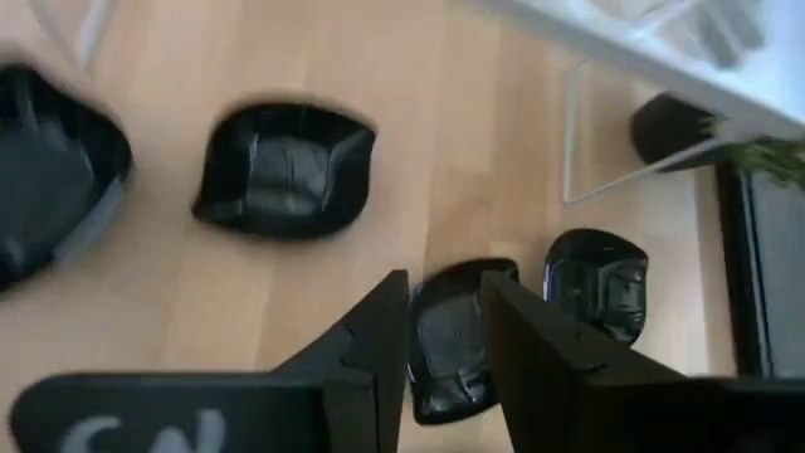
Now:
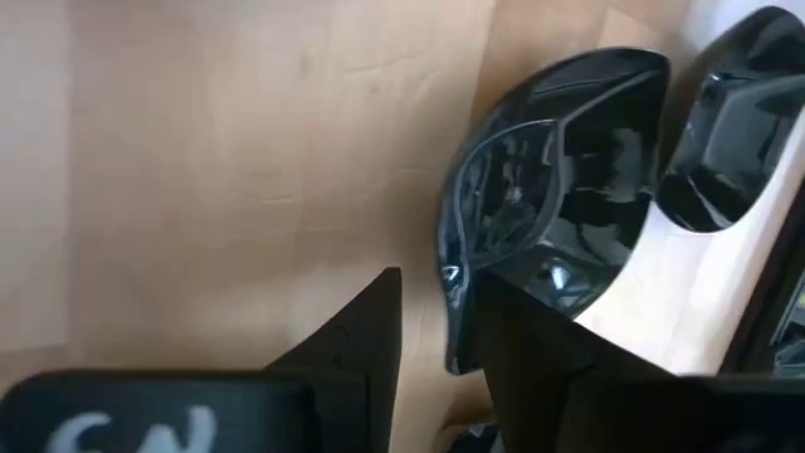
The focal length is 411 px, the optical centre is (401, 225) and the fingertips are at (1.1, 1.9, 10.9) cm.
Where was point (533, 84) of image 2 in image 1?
[439, 279]
